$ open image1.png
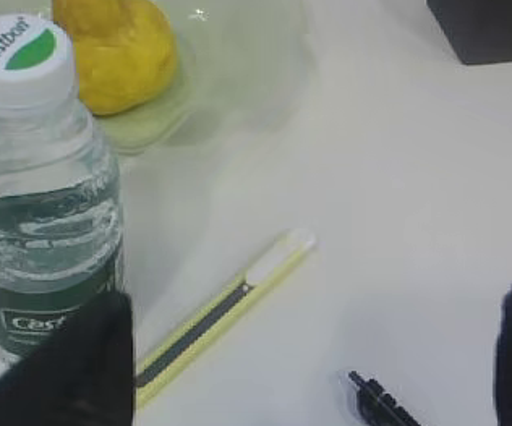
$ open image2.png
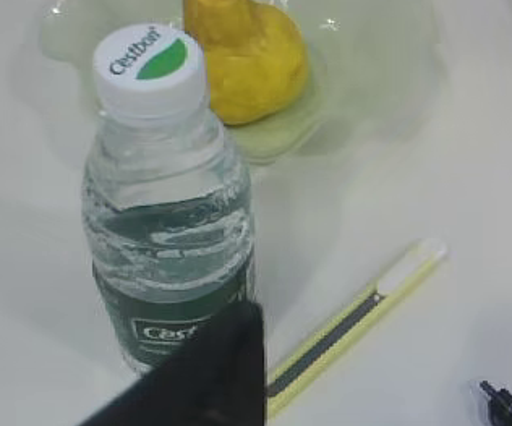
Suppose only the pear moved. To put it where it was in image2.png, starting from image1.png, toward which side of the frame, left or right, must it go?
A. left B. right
B
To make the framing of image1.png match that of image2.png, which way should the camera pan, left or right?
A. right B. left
B
